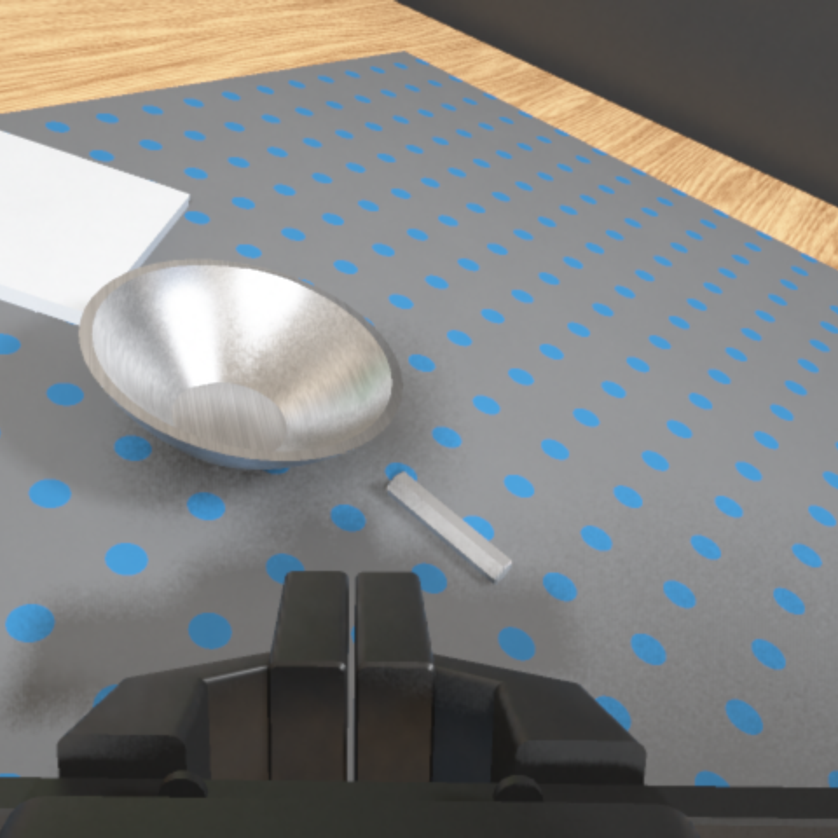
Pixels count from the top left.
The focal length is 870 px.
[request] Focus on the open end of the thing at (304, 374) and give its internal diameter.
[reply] 78 millimeters.
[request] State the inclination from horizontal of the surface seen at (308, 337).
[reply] 48°.
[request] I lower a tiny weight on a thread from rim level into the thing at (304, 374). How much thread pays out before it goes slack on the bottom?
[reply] 25 millimeters.
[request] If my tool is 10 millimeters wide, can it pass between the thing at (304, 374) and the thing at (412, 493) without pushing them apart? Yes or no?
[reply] Yes.
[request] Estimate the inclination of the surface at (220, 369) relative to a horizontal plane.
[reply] 42°.
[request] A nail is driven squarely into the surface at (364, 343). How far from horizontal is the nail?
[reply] 35°.
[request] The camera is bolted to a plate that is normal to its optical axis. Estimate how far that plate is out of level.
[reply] 54°.
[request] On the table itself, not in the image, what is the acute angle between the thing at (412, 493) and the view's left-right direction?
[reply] 39°.
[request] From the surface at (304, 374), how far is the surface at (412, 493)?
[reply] 49 millimeters.
